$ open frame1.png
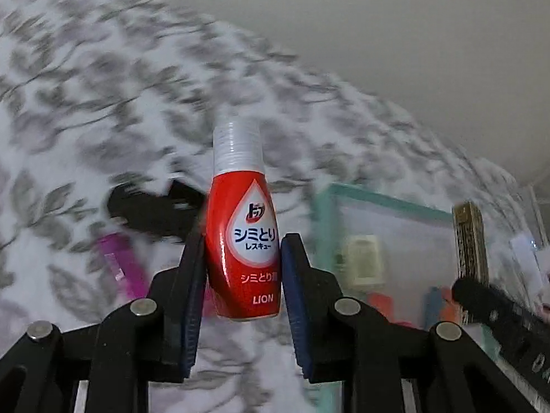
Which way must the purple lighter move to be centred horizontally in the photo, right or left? right
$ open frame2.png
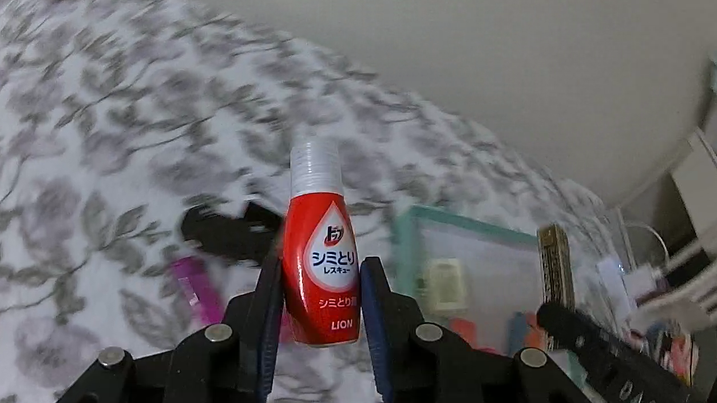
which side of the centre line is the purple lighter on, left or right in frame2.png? left
